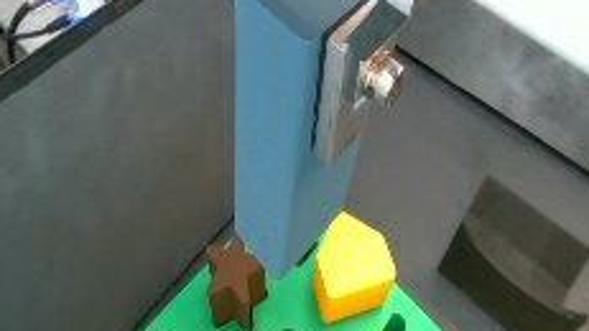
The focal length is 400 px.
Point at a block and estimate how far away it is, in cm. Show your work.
Location: (355, 271)
Opposite edges: (313, 275), (388, 250)
Size in pixels = sqrt((388 - 313)^2 + (275 - 250)^2) = 79 px
Real size: about 6.8 cm
Depth = focal length * real size / size in pixels = 400 * 6.8 / 79 = 34.4 cm
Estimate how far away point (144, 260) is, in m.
0.423
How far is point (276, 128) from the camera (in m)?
0.139
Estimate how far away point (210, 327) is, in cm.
37.2
